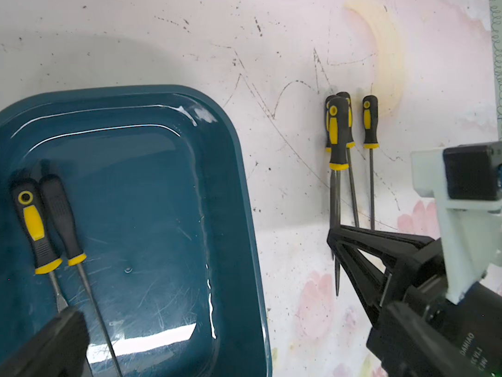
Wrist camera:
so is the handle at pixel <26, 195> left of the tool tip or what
yes
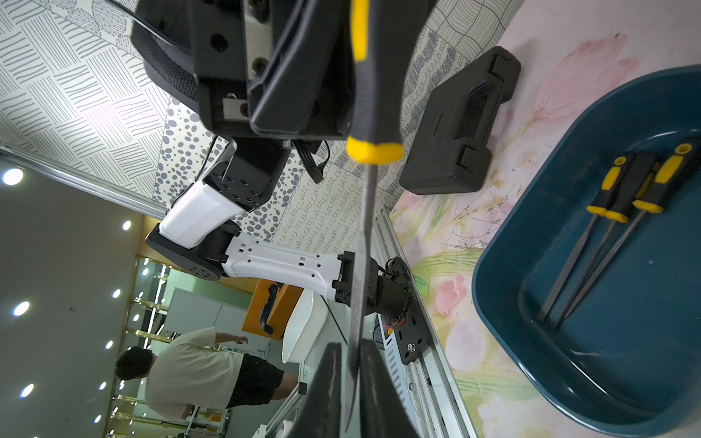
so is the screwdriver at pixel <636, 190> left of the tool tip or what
no
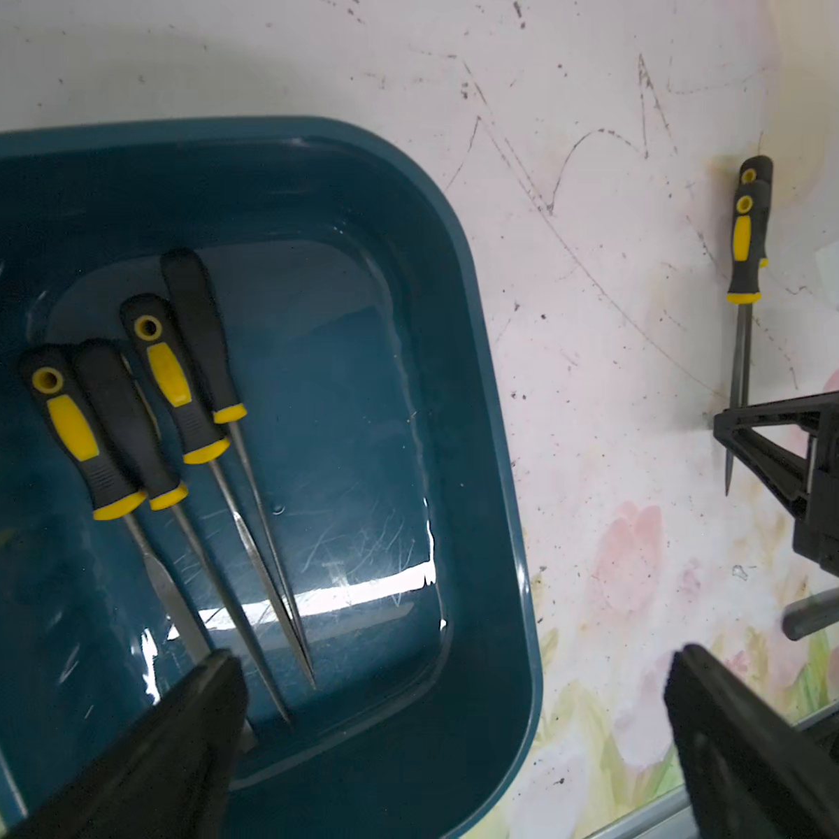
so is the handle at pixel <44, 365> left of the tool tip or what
yes
